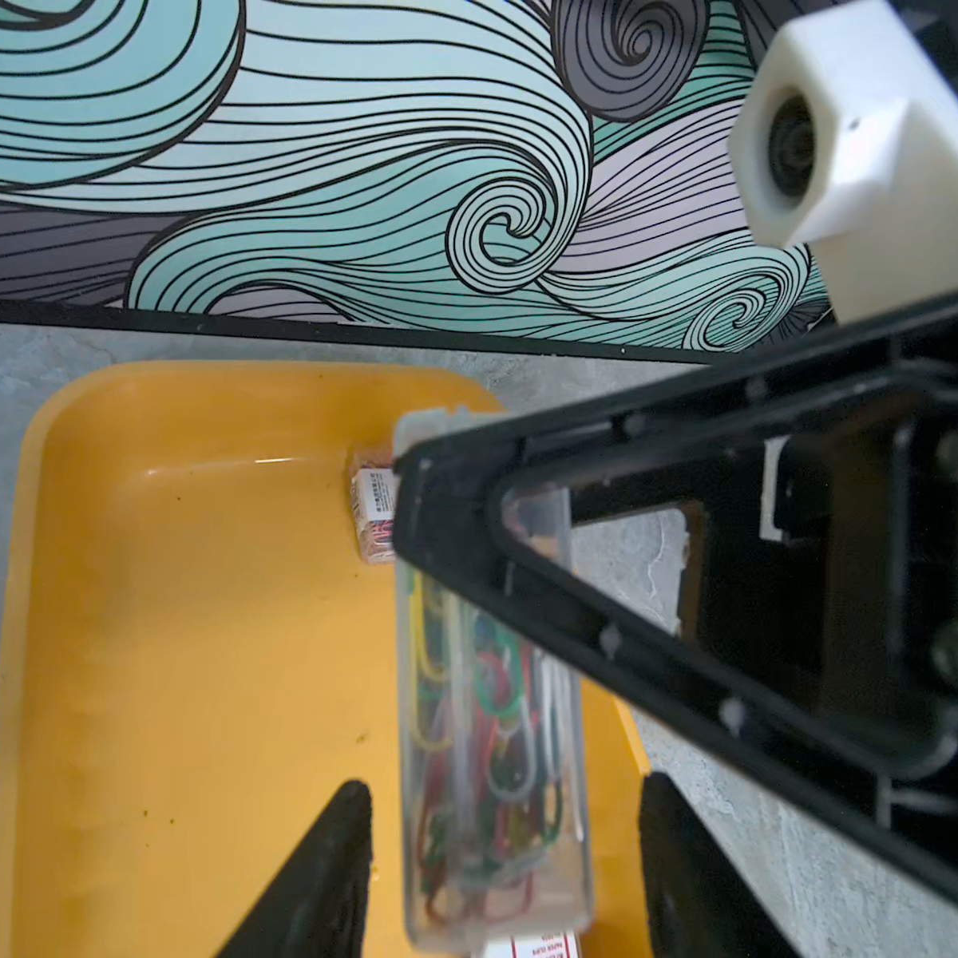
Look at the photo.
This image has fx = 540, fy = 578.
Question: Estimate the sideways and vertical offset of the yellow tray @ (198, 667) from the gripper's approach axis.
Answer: Left 156 mm / down 111 mm

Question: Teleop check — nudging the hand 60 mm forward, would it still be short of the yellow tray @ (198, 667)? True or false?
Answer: True

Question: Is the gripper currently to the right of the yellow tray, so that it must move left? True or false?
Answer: True

